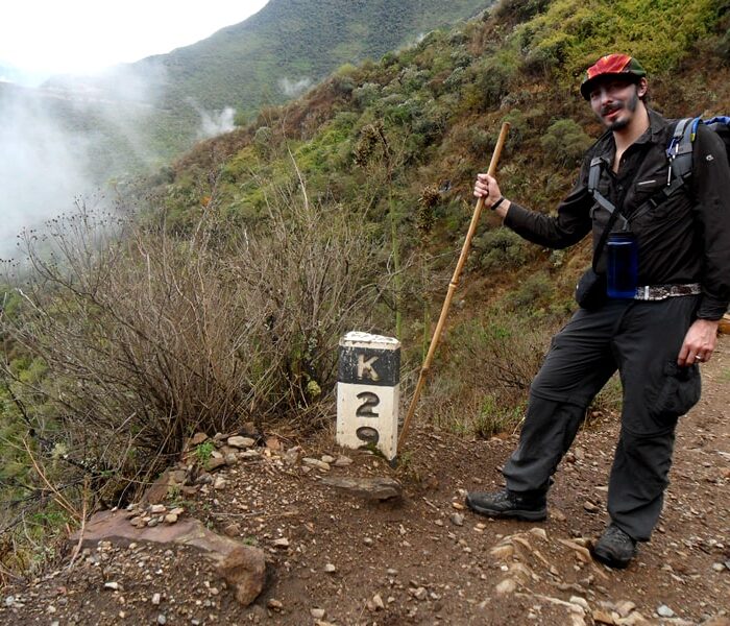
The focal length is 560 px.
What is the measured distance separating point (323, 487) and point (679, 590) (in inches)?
66.5

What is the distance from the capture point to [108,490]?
335 cm

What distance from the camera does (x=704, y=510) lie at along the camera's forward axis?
136 inches

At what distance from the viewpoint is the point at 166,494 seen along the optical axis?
2.67m

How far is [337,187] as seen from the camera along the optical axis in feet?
35.3

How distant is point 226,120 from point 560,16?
34831 millimetres

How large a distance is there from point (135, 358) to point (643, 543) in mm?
3045

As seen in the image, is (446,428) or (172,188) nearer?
(446,428)

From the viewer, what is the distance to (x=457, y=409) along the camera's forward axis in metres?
5.46

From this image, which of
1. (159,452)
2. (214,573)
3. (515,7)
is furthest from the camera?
(515,7)

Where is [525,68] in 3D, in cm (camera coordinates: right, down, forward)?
(535, -818, 1877)

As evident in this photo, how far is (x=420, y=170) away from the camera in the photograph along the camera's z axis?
1778cm

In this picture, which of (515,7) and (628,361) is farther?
(515,7)

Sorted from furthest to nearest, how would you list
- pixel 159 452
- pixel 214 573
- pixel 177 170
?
pixel 177 170 > pixel 159 452 > pixel 214 573

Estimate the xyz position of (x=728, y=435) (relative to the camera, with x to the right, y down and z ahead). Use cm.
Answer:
(320, 108, 494)

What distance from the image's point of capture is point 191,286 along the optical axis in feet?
12.1

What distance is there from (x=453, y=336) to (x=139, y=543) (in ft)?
27.4

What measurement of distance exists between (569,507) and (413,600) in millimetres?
1441

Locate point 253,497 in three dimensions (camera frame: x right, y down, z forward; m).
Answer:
(-0.53, 0.87, 2.65)

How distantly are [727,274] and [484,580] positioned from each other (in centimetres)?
159

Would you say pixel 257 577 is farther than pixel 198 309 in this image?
No

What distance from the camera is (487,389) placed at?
6.42 meters

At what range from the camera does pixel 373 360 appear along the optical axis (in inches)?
117
